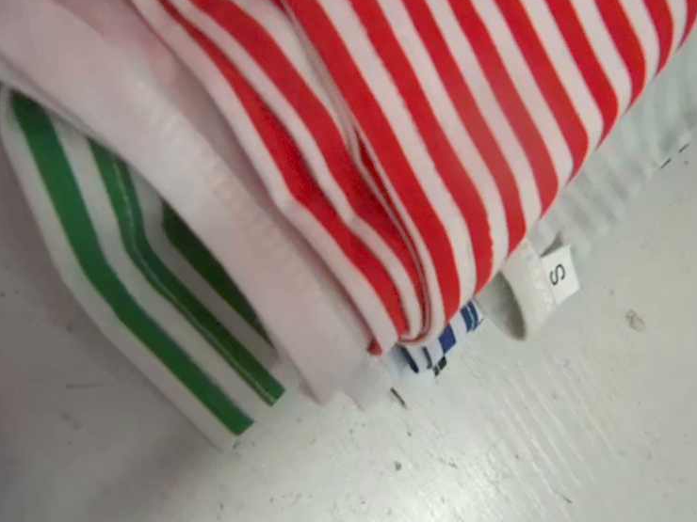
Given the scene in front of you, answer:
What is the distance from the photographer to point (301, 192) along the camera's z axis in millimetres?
110

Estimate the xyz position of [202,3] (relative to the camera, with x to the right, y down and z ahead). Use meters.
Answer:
(-0.024, -0.040, 0.110)

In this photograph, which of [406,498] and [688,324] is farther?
[688,324]

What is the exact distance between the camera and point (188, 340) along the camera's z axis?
141 millimetres

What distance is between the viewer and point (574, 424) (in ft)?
0.621

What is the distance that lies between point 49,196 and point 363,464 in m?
0.098

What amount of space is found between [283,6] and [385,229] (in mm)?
40

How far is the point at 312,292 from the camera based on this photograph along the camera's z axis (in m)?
0.115

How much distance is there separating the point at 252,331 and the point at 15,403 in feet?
0.181

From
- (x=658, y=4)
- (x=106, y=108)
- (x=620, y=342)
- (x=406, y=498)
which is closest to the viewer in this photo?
(x=106, y=108)

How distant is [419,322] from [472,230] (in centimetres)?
1.9

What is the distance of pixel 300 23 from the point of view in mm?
107

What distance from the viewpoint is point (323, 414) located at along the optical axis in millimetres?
167

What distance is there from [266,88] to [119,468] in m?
0.094

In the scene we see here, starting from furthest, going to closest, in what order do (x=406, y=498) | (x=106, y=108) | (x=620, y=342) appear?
(x=620, y=342) > (x=406, y=498) > (x=106, y=108)

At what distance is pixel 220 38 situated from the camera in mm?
108

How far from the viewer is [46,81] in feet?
0.342

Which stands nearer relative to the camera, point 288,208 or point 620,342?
point 288,208

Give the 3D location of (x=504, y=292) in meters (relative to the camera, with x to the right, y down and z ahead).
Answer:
(0.047, 0.009, 0.184)

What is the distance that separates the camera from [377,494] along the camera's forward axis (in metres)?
0.169

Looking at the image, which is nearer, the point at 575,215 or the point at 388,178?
the point at 388,178

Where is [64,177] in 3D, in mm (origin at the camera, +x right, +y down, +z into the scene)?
(-53, -14, 123)

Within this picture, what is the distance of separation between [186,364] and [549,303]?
9.1cm
